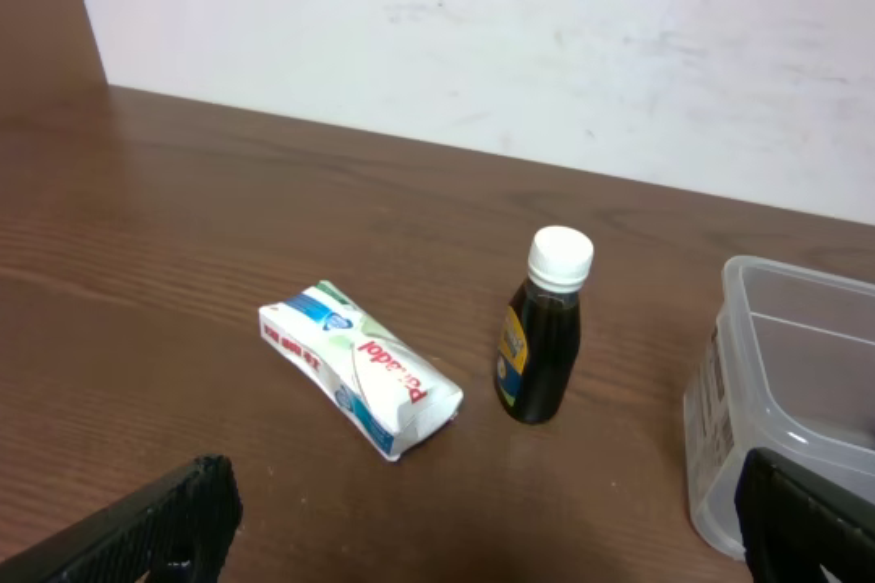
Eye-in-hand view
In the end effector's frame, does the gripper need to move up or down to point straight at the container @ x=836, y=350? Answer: Down
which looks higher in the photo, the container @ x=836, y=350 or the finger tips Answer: The container @ x=836, y=350
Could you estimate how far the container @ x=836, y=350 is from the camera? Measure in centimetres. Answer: 29.6cm
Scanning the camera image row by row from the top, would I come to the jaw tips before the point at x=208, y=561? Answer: Yes
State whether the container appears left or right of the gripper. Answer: Right
